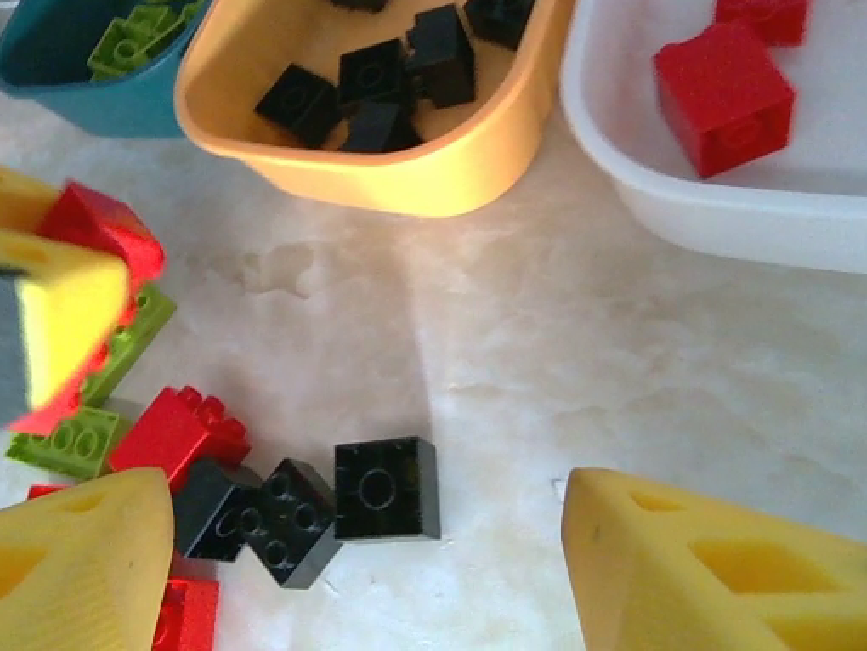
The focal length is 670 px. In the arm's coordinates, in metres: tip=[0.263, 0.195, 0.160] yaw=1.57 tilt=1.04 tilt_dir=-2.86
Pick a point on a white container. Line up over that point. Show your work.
White container: at (823, 204)
Going straight down, the gripper lands at: (568, 573)
Gap right in the picture ~ 0.087 m
Gap up in the picture ~ 0.075 m
Picture right, in the arm's axes = (cos(yaw), sin(yaw)) = (cos(1.57), sin(1.57)) = (0.001, 1.000)
Picture up, in the arm's axes = (-sin(yaw), cos(yaw)) = (-1.000, 0.001)
Move = gap right * picture right + gap up * picture up = 0.087 * (0.001, 1.000) + 0.075 * (-1.000, 0.001) = (-0.075, 0.087) m
Target = tip + move = (0.263, 0.195) + (-0.075, 0.087) = (0.188, 0.282) m
Length of the move = sqrt((-0.075)**2 + 0.087**2) = 0.115 m
Lined up already (within 0.02 m)? 0.115 >= 0.02, so no
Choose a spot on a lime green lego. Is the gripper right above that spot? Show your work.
Lime green lego: at (75, 451)
Going straight down, the gripper lands at: (568, 573)
Gap right in the picture ~ -0.207 m
Gap up in the picture ~ 0.057 m
Picture right, in the arm's axes = (cos(yaw), sin(yaw)) = (cos(1.57), sin(1.57)) = (0.001, 1.000)
Picture up, in the arm's axes = (-sin(yaw), cos(yaw)) = (-1.000, 0.001)
Move = gap right * picture right + gap up * picture up = -0.207 * (0.001, 1.000) + 0.057 * (-1.000, 0.001) = (-0.057, -0.207) m
Target = tip + move = (0.263, 0.195) + (-0.057, -0.207) = (0.206, -0.012) m
Length of the move = sqrt((-0.057)**2 + (-0.207)**2) = 0.215 m
Lined up (within 0.02 m)? 0.215 >= 0.02, so no
